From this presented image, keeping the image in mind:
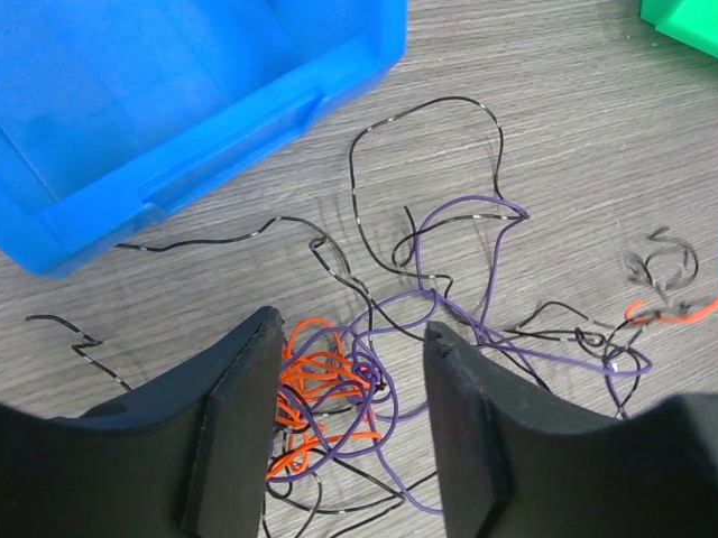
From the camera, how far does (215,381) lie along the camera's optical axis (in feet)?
0.296

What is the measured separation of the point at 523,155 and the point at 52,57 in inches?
9.04

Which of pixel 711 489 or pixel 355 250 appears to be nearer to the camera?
pixel 711 489

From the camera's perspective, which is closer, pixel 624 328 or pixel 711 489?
pixel 711 489

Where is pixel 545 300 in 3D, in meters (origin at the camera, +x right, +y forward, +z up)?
(0.102, 0.264, -0.018)

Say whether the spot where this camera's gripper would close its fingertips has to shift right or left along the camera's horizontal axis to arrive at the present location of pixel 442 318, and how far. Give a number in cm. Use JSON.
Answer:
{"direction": "right", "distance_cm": 4.4}

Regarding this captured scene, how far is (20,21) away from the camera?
0.197 metres

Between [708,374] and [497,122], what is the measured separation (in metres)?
0.205

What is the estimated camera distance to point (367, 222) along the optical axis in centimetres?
23.6

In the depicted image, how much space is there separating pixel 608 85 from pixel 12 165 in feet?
1.018

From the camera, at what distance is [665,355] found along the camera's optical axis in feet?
0.941

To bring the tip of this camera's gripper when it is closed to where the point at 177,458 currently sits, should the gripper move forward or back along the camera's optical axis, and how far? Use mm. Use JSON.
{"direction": "back", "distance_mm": 85}

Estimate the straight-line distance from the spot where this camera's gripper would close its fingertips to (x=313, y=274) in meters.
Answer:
0.081

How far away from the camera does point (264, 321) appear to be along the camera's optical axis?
0.135 metres

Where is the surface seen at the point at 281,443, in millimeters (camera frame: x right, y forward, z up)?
(-35, 215, -78)

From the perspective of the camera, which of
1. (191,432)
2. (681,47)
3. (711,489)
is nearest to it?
(711,489)

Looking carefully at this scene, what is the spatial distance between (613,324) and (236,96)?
23.7 cm

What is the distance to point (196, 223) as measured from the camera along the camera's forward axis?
0.697 feet

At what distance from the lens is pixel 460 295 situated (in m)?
0.248

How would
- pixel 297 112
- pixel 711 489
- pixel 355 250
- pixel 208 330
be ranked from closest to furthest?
pixel 711 489 → pixel 297 112 → pixel 208 330 → pixel 355 250

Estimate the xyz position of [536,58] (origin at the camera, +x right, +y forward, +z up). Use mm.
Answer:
(102, 276, 121)

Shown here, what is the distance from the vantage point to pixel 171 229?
0.686 feet

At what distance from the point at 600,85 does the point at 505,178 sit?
0.094 meters

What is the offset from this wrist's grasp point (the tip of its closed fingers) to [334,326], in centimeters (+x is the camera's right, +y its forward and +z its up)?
(-0.9, 7.8, -0.8)

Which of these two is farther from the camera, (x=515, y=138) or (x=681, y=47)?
(x=681, y=47)

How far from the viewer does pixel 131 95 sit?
20.7 centimetres

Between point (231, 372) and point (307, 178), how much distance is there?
147mm
